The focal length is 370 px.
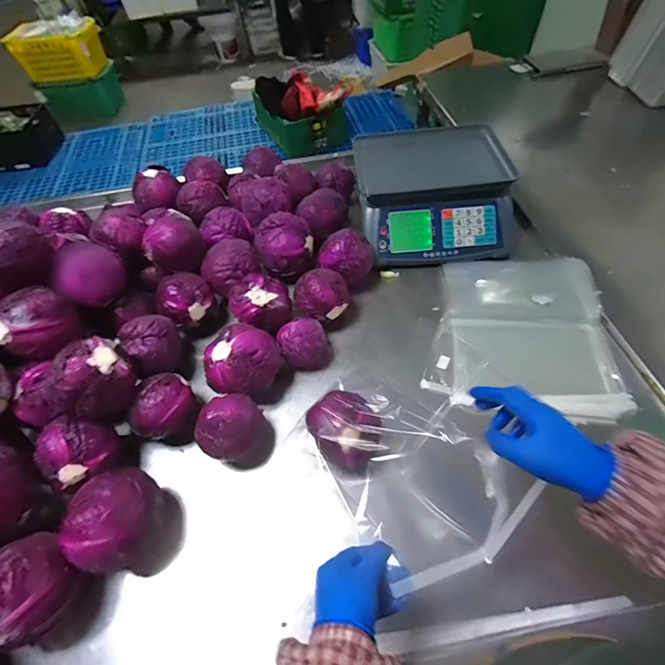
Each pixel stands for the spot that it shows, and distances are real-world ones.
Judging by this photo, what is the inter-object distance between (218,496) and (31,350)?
1.219ft

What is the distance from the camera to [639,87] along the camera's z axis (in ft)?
4.33

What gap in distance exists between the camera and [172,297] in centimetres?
70.0

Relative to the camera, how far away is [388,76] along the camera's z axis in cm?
228.0

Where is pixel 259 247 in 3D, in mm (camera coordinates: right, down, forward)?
(-152, -177, 768)

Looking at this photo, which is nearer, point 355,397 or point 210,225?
point 355,397

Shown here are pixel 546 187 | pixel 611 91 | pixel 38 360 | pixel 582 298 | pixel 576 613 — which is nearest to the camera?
pixel 576 613

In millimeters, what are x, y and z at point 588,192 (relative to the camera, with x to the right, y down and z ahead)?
(969, -530, 1392)

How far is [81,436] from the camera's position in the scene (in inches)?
21.14

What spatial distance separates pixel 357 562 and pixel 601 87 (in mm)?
1692

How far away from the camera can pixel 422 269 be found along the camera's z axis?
81.5 cm

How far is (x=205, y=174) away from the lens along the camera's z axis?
0.93 metres

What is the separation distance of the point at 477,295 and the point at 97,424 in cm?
71.6

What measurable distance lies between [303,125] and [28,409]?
7.264 feet

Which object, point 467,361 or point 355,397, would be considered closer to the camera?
point 355,397

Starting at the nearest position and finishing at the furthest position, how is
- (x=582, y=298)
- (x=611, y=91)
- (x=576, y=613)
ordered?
(x=576, y=613)
(x=582, y=298)
(x=611, y=91)

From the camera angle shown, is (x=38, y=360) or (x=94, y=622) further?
(x=38, y=360)

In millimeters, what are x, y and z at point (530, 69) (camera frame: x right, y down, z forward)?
(742, -986, 1380)

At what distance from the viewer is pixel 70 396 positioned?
51.4 cm

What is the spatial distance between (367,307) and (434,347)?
0.17 meters

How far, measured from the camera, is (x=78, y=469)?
0.52m

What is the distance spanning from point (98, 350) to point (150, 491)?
0.711 feet

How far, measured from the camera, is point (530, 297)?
73.2 cm
